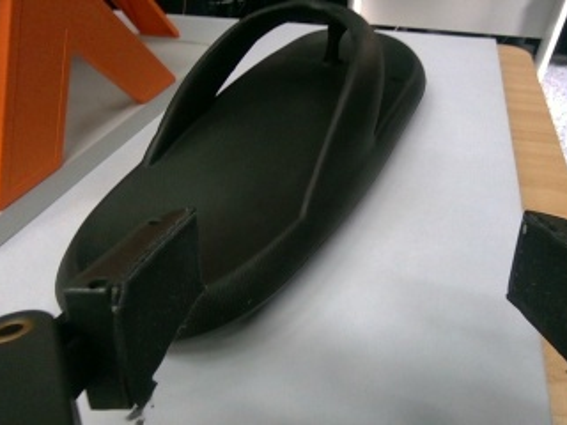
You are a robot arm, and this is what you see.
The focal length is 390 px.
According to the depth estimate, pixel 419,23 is 1.446 metres from the camera.
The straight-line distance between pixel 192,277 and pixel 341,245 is 0.091 metres.
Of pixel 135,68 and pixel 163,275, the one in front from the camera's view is pixel 163,275.
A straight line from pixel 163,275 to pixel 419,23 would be 1.651 metres long.
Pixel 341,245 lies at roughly 0.169 metres from the camera.
